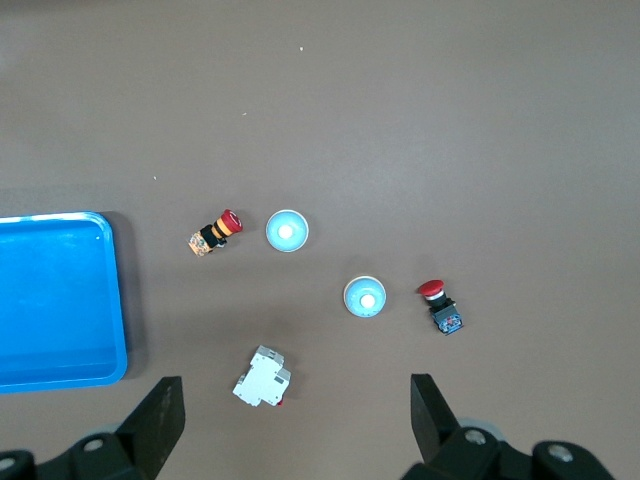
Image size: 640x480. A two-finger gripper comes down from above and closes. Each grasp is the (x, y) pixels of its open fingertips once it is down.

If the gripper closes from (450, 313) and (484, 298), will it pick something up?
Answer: No

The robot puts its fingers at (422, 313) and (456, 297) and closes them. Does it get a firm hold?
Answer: Yes

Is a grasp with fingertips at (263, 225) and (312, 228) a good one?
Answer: Yes

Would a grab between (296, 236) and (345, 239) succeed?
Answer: No

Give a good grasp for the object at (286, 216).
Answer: [[274, 207], [301, 253]]

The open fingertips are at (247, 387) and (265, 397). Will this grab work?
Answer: No

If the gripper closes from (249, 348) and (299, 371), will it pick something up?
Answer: Yes

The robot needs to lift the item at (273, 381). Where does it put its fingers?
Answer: [[242, 362], [291, 390]]

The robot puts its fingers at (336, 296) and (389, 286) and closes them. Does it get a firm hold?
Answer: Yes

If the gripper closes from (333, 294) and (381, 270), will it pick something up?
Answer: No

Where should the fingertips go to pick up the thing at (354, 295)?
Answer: [[339, 306], [387, 282]]

